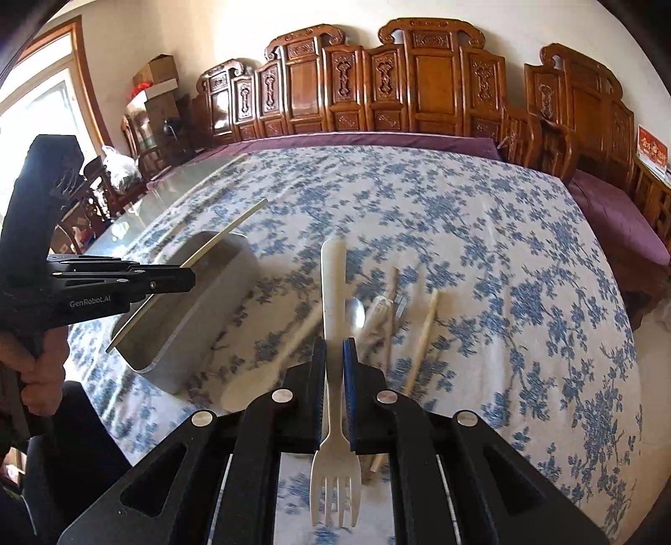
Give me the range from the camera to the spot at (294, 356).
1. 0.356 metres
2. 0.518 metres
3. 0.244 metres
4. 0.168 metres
3

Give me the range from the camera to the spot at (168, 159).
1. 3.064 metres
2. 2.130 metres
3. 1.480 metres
3

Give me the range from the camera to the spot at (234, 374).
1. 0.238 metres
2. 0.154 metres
1

